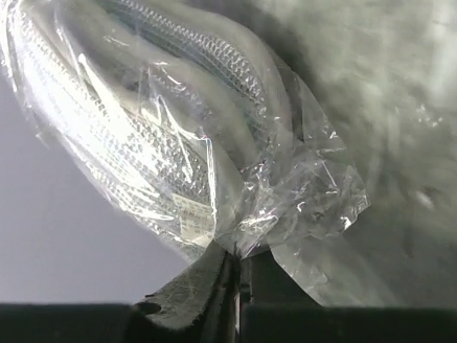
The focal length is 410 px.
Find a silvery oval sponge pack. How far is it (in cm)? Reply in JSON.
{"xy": [178, 112], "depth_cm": 12.4}
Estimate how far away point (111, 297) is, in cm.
66.1
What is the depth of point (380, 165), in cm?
10.9
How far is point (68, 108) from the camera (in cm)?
13.8
